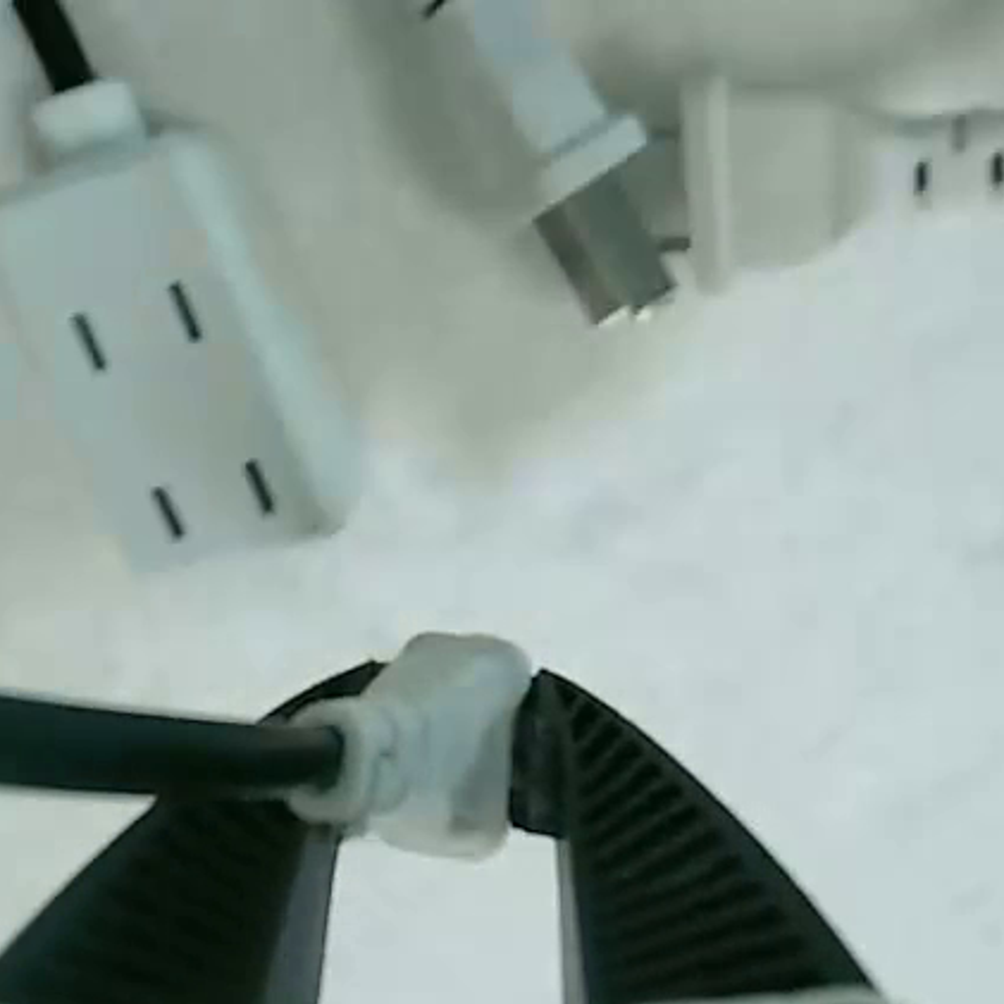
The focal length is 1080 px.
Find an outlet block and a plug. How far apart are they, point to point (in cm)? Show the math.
Outlet block: at (177, 385), depth: about 11.9 cm
Plug: at (439, 745), depth: about 11.9 cm
Offset in the image plane: about 4.9 cm
Depth offset = 11.9 - 11.9 = 0.0 cm
Distance = sqrt(offset in the image plane^2 + depth offset^2) = sqrt(4.9^2 + 0.0^2) = 4.9 cm
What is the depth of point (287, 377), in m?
0.12
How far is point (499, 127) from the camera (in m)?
0.13
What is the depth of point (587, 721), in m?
0.12
